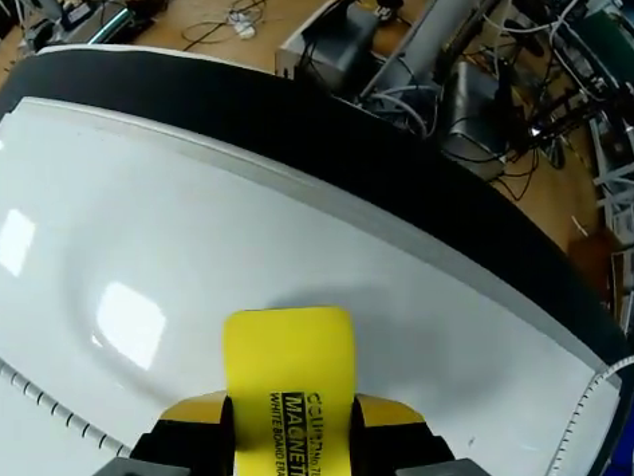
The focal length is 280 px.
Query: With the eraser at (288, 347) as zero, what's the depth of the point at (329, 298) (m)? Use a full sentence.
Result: The range offset of the point at (329, 298) beyond the eraser at (288, 347) is 0.05 meters.
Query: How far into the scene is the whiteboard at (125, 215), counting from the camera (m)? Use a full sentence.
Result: The camera sees the whiteboard at (125, 215) at a depth of 0.14 meters.
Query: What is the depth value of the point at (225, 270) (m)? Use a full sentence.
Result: In this image, the depth of the point at (225, 270) is roughly 0.14 meters.
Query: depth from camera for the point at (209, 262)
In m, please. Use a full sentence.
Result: From the lens, the point at (209, 262) is about 0.14 meters away.
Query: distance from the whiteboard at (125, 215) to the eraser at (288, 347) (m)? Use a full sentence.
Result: The real-world distance between the whiteboard at (125, 215) and the eraser at (288, 347) is approximately 0.13 meters.
